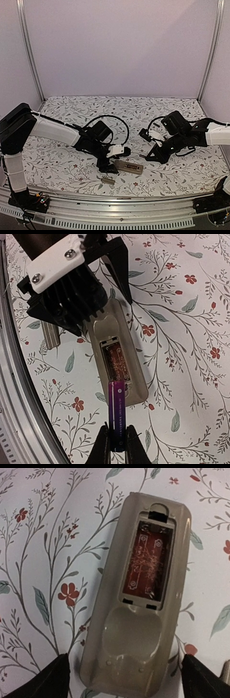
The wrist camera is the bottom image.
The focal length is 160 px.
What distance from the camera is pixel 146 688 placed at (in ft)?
0.250

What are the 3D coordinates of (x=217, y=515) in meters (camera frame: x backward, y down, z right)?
(-0.115, -0.059, 0.089)

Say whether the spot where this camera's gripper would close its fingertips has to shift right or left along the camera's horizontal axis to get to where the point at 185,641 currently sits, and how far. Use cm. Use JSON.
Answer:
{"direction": "right", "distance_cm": 4.1}

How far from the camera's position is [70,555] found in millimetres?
113

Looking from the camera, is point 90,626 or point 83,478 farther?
point 83,478

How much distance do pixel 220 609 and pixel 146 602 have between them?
63mm

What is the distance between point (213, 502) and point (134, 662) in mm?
146

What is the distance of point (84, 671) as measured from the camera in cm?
8.5

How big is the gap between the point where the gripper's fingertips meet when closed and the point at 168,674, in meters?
0.031

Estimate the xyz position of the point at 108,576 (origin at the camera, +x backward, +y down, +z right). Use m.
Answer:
(-0.089, -0.003, -0.004)

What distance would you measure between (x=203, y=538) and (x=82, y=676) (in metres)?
0.129

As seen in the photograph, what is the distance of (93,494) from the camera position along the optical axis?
0.123 meters

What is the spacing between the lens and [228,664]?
0.091m

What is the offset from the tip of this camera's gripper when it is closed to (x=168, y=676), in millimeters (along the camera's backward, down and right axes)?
(0, 13, 29)

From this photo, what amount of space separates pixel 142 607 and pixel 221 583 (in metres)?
0.070

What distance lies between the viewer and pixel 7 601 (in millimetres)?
109

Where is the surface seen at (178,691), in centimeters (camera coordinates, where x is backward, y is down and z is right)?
(-9.2, 7.6, 4.3)

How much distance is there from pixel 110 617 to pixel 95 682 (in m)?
0.039

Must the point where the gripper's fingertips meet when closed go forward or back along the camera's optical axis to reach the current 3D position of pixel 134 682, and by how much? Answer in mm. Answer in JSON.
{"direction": "back", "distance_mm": 18}

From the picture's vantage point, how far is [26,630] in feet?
0.342

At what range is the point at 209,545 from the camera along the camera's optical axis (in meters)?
0.110

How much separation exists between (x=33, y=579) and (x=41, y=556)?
0.018 meters

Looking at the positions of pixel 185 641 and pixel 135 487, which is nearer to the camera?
pixel 185 641

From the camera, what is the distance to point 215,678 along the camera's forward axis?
0.191ft
